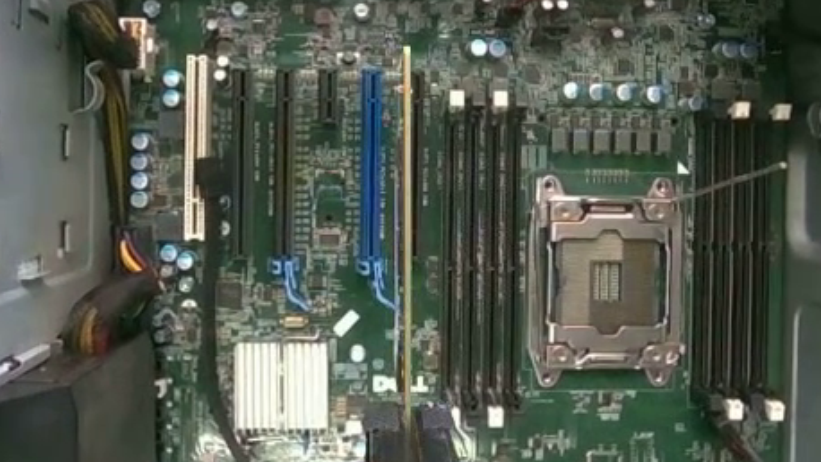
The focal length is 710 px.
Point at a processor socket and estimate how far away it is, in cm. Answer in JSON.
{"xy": [604, 265], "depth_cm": 34.4}
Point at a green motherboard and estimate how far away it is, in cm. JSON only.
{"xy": [576, 90], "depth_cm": 33.8}
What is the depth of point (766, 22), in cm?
35.0
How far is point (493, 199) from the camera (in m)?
0.342
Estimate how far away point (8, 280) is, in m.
0.230
